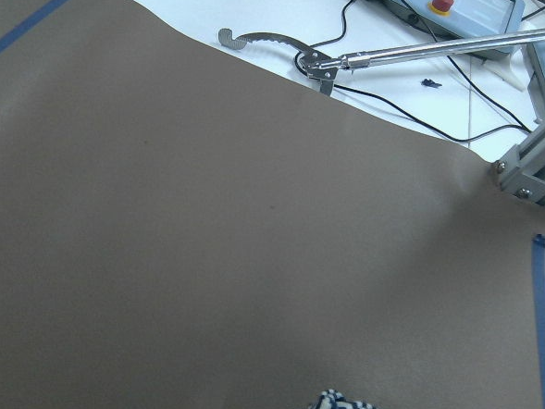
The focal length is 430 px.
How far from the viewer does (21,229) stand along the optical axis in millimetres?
226

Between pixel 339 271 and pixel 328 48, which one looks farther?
pixel 328 48

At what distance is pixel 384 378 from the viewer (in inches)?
8.85

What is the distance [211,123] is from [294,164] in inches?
2.54

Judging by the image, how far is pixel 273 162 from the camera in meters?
0.294

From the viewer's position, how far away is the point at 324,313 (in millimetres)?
238

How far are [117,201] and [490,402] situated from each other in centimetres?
23.6

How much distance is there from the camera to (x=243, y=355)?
0.215 meters

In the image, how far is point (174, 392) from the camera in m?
0.198

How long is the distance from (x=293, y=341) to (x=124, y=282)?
93 mm

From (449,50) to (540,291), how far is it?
1.272ft

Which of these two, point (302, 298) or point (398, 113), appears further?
point (398, 113)

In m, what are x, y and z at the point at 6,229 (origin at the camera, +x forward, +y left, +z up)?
(0.224, 0.137, -0.013)

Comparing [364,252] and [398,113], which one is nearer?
[364,252]

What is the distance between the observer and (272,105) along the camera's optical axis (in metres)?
0.326

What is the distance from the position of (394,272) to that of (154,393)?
15.3 cm

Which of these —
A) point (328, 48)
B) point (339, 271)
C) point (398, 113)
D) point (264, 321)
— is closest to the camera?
point (264, 321)

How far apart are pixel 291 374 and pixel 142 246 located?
103 millimetres

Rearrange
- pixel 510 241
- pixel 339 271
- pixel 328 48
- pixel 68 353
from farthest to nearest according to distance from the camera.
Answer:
1. pixel 328 48
2. pixel 510 241
3. pixel 339 271
4. pixel 68 353

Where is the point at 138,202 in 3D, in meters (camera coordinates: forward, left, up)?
(0.251, 0.078, 0.001)

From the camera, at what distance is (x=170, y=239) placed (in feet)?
0.797

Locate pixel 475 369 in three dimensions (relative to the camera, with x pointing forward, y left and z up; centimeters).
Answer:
(24.0, -11.5, -9.3)

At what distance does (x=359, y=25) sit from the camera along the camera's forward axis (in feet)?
2.057
